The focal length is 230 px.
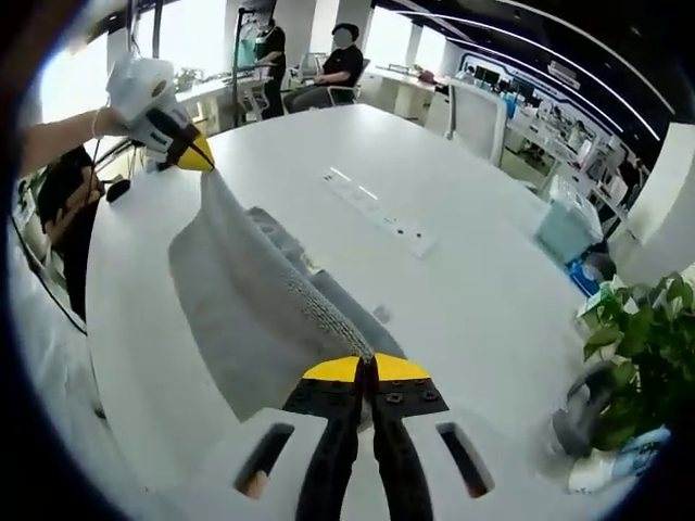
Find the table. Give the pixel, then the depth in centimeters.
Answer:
[434, 164], 58.7 centimeters

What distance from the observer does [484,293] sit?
1.051 ft

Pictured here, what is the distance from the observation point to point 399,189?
18.43 inches

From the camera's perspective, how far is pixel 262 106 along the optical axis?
1944 mm

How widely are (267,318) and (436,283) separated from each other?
0.763ft

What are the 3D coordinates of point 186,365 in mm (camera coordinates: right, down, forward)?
(-204, 133, 187)

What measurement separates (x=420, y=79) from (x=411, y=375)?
407.1 centimetres

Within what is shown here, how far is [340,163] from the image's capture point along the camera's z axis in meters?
0.508

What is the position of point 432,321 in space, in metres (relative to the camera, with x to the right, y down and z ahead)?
(0.096, 0.091, 0.281)

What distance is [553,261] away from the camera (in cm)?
40.5

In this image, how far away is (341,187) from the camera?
1.459ft

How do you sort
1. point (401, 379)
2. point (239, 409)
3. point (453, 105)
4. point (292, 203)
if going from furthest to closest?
point (453, 105) > point (292, 203) > point (239, 409) > point (401, 379)

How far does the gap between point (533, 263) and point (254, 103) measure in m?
2.494

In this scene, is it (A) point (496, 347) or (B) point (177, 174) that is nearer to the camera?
(A) point (496, 347)

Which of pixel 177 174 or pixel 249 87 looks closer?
pixel 177 174

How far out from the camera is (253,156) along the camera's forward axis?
19.58 inches

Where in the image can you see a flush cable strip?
(380,212)

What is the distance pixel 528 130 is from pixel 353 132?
2826mm

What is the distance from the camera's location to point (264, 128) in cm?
62.9
